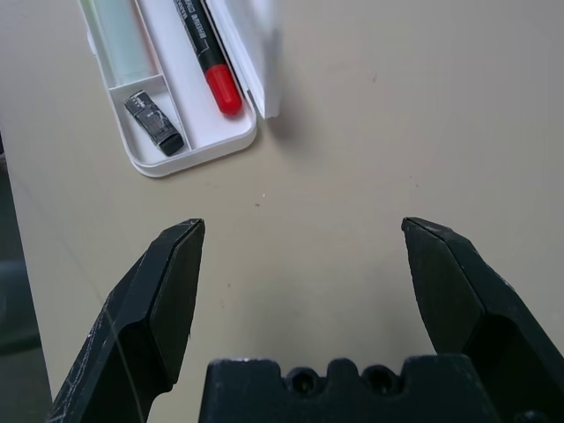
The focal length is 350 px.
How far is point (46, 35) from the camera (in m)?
0.247
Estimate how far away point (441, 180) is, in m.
0.243
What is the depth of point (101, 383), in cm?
6.7
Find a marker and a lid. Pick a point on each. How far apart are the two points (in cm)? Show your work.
Marker: pixel (212, 61), depth ≈ 23.7 cm
Lid: pixel (248, 24), depth ≈ 22.7 cm
Difference in the image plane ≈ 3.2 cm
Depth difference = 23.7 - 22.7 = 1.0 cm
Straight-line distance = sqrt(difference in the image plane^2 + depth difference^2) = sqrt(3.2^2 + 1.0^2) = 3.4 cm
